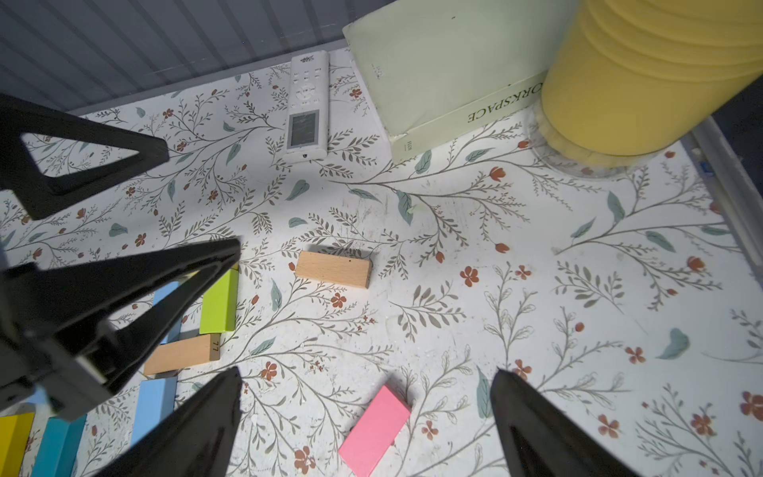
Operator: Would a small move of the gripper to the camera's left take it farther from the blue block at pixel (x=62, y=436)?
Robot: no
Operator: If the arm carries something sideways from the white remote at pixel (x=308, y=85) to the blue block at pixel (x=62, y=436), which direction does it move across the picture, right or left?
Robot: left
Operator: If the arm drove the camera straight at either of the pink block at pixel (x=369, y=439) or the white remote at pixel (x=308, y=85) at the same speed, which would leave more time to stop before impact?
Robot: the white remote
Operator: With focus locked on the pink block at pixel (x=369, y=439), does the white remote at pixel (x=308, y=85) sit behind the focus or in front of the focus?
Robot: behind the focus
